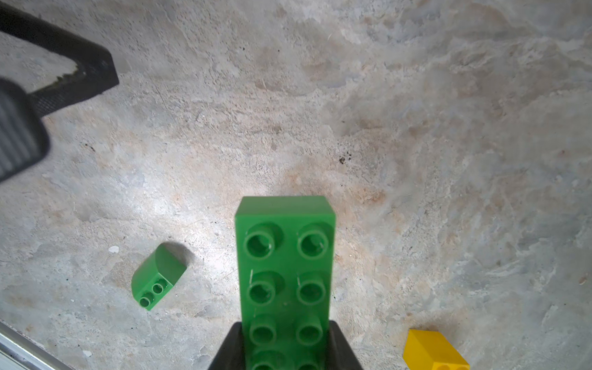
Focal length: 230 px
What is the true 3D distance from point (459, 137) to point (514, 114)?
1.9 inches
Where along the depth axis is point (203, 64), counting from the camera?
7.3 inches
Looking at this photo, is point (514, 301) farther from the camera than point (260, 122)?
yep
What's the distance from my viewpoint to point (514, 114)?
8.4 inches
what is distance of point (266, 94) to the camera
7.6 inches
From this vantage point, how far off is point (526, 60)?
8.2 inches
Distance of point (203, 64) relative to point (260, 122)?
2.4 inches
